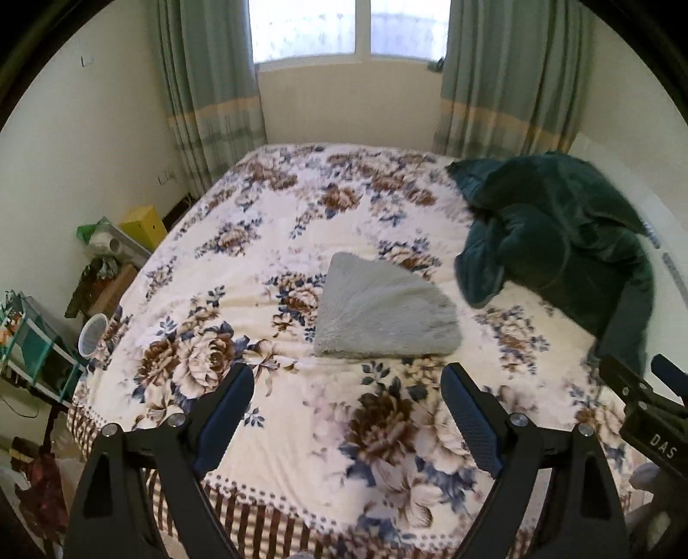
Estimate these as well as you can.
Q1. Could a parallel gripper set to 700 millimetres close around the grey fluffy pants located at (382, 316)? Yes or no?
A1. Yes.

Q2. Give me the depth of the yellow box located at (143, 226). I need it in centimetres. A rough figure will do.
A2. 133

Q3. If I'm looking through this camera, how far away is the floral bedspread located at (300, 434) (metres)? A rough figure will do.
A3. 0.45

